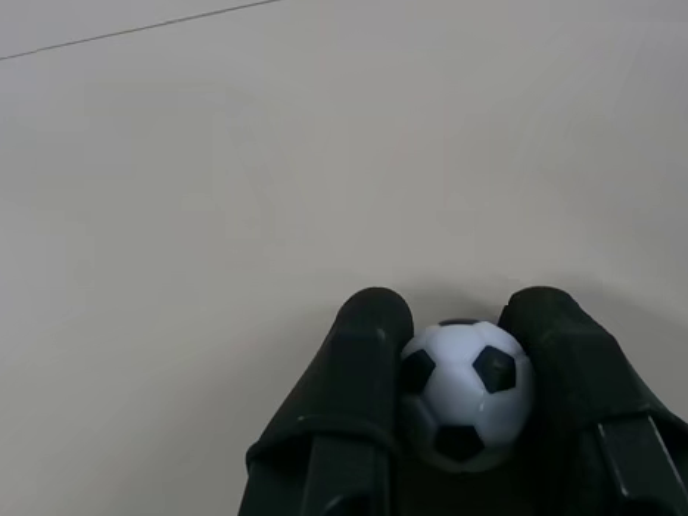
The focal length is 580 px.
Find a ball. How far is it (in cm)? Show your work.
Pixel: (466, 392)
Edges: (467, 320), (467, 472)
Span in the image = 472 - 320 = 152 px
Physical span: about 2.0 cm
Depth = focal length * physical span / span in the image = 580 * 2.0 / 152 = 7.6 cm
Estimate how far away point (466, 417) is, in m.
0.07
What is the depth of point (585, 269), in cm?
10.3
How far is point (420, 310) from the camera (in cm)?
9.9
